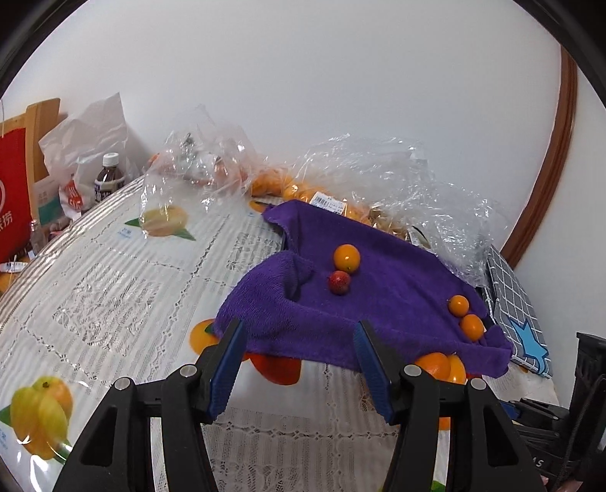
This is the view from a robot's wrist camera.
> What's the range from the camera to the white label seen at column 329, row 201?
402 mm, roughly.
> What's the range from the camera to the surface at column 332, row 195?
414 mm, roughly.
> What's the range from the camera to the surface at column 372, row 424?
130 mm, roughly.
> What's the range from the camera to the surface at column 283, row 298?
159 mm, roughly.
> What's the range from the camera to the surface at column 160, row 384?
62 mm, roughly.
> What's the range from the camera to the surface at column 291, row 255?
213 mm, roughly.
